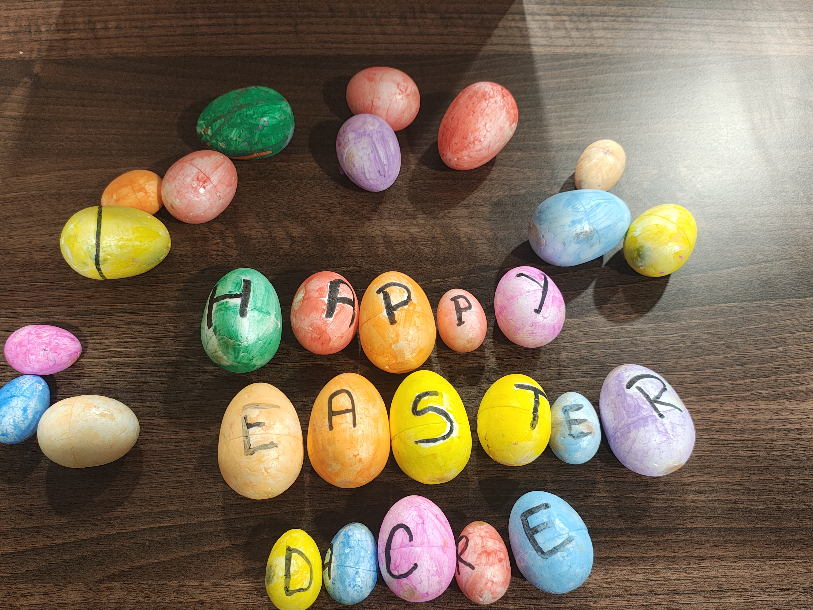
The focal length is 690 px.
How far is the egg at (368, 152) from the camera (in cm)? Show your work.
Edges: (368, 113), (368, 191)
True size: about 5.5 cm
Size in pixels = 191 - 113 = 78 px
Depth = focal length * true size / size in pixels = 690 * 5.5 / 78 = 48.7 cm
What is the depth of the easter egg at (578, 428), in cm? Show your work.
Edges: (575, 392), (575, 464)
True size: about 4.4 cm
Size in pixels = 464 - 392 = 72 px
Depth = focal length * true size / size in pixels = 690 * 4.4 / 72 = 42.2 cm
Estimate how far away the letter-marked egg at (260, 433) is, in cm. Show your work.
Edges: (260, 383), (260, 499)
True size: about 6.8 cm
Size in pixels = 499 - 383 = 116 px
Depth = focal length * true size / size in pixels = 690 * 6.8 / 116 = 40.4 cm
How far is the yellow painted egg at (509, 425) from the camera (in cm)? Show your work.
Edges: (514, 374), (514, 465)
True size: about 5.8 cm
Size in pixels = 465 - 374 = 91 px
Depth = focal length * true size / size in pixels = 690 * 5.8 / 91 = 44.0 cm
